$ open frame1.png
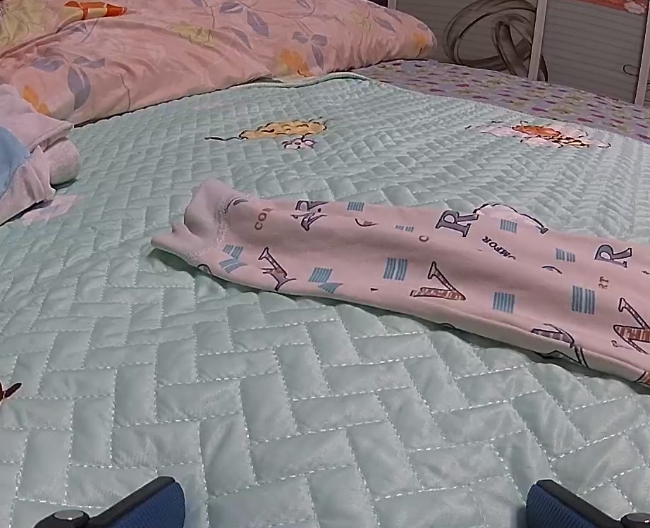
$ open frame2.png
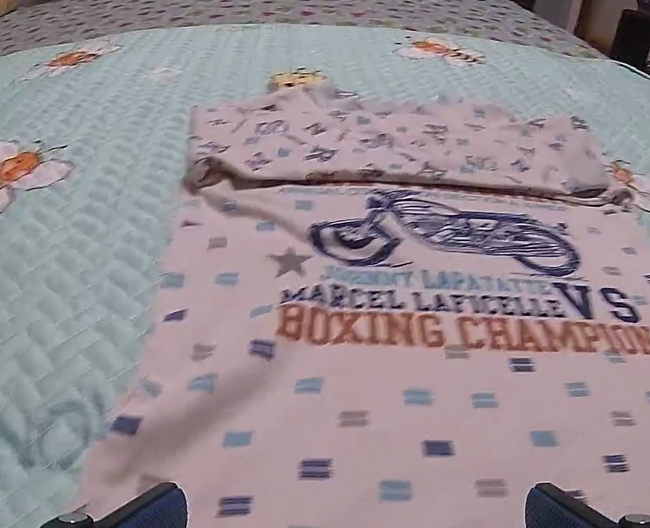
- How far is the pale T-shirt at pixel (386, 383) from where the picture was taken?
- approx. 24.4 cm
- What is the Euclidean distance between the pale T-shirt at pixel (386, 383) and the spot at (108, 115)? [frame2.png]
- approx. 43.6 cm
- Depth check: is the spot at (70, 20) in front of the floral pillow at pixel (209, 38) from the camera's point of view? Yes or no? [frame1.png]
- yes
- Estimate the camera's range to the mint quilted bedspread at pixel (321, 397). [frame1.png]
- approx. 17.2 cm
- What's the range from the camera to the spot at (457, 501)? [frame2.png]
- approx. 19.3 cm
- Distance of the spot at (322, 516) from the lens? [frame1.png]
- approx. 12.7 cm
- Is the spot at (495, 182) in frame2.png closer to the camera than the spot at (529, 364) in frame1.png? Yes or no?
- no
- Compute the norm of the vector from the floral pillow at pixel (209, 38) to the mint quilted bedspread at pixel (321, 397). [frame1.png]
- approx. 79.8 cm
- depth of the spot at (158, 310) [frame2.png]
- approx. 27.8 cm
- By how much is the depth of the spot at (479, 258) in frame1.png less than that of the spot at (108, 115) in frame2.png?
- 27.4 cm
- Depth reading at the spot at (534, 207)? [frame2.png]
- approx. 39.5 cm
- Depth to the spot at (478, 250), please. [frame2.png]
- approx. 33.7 cm
